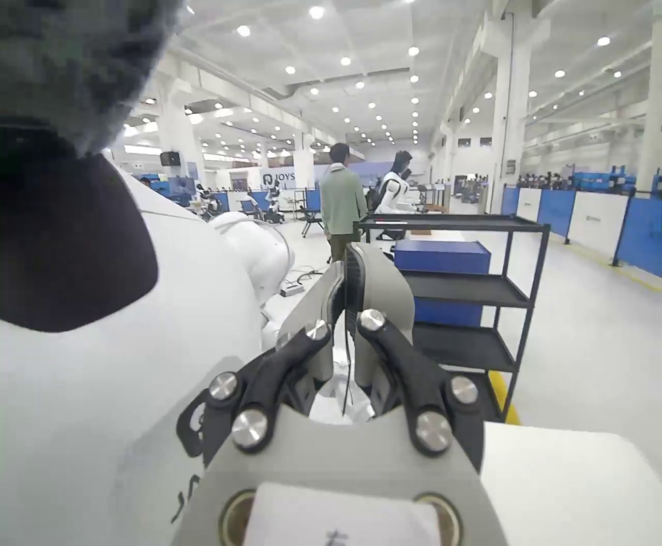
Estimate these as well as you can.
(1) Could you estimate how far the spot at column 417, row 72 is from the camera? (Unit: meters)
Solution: 4.881
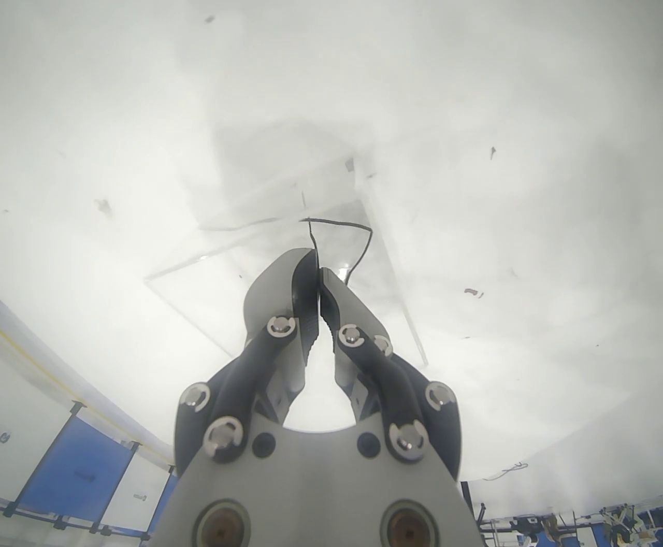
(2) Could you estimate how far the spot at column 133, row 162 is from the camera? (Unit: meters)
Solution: 0.114
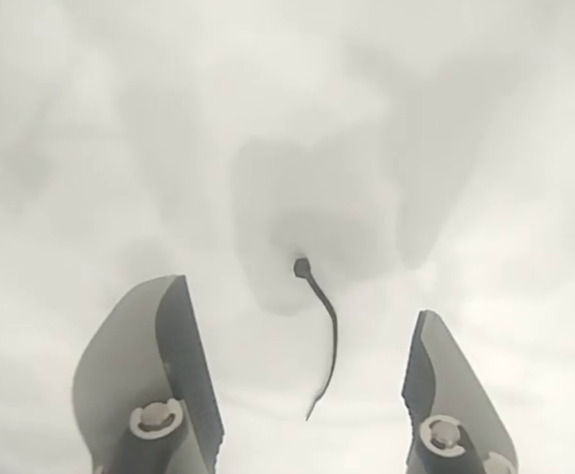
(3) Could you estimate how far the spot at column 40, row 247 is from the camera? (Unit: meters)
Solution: 0.162
